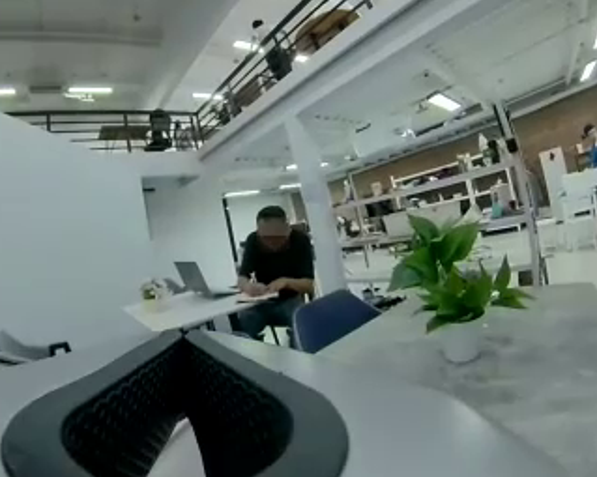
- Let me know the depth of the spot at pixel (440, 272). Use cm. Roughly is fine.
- Around 57 centimetres
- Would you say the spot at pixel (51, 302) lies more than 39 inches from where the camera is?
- Yes
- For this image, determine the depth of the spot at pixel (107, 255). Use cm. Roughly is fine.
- Around 249 centimetres
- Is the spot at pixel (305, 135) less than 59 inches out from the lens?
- No
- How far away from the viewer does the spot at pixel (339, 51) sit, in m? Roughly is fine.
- Around 2.64 metres
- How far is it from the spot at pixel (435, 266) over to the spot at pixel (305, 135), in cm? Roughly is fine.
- Around 306 centimetres
